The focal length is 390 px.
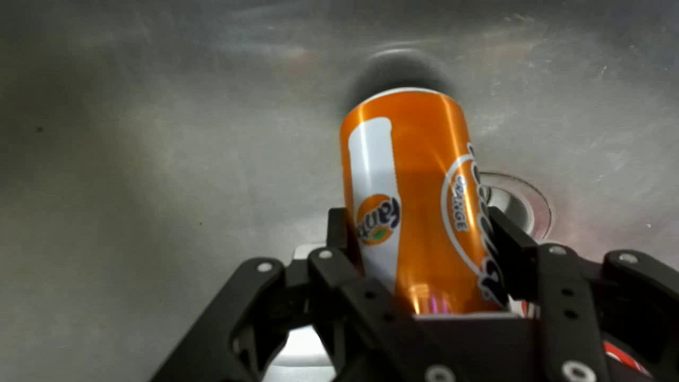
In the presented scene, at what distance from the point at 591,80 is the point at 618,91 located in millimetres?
16

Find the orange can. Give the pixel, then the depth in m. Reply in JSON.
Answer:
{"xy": [418, 159], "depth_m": 0.142}

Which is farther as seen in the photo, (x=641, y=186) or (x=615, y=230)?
(x=615, y=230)

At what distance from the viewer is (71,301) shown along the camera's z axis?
0.139 metres

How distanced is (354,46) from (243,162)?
0.272 ft

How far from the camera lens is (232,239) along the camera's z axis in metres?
0.238

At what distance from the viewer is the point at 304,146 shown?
195mm

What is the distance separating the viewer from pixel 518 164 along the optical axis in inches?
8.25

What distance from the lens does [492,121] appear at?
7.42 inches

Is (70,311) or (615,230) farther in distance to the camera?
(615,230)

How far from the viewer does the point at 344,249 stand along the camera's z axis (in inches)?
5.31

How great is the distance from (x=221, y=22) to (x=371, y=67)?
6.2cm

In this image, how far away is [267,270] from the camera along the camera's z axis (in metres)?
0.116

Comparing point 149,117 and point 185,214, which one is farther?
point 185,214

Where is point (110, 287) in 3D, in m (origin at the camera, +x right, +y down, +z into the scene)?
(-0.096, 0.042, 0.161)

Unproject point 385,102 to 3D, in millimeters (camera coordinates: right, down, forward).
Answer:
(17, -33, 153)

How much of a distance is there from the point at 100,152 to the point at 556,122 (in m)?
0.203

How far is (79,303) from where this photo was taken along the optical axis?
0.142 m
